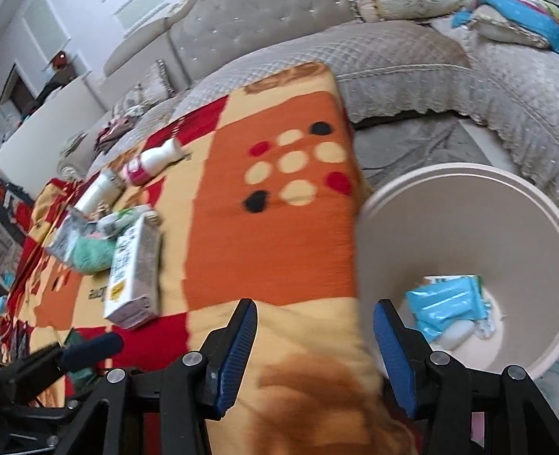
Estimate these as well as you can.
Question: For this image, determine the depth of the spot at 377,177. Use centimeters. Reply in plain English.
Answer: Approximately 89.9 centimeters.

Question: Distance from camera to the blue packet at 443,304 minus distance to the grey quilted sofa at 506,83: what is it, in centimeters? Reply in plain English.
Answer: I'd say -16.7 centimeters.

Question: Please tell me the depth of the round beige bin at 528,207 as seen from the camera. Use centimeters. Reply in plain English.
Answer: About 21.1 centimeters from the camera.

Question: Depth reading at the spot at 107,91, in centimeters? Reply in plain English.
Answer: 171.6 centimeters, roughly.

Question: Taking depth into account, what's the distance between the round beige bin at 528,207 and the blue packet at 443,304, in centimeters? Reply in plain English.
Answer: approx 20.6 centimeters

